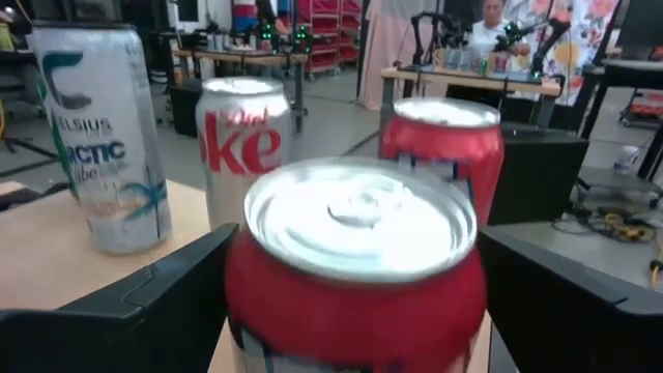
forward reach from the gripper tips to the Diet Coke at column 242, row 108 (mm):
114
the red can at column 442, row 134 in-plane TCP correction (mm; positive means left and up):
[-42, 22]
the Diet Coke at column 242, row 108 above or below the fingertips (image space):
above
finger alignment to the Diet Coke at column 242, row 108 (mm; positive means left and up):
[64, 26]
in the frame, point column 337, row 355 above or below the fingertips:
below
